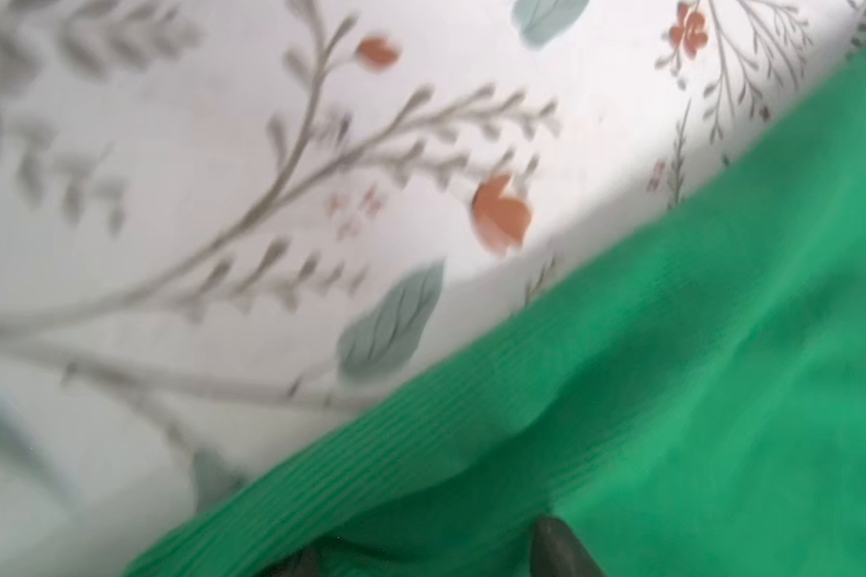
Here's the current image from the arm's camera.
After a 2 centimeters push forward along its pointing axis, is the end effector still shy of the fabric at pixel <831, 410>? Yes
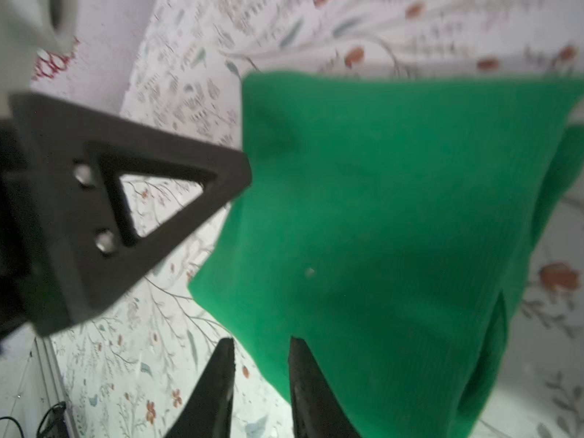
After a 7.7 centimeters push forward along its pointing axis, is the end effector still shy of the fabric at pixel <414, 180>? No
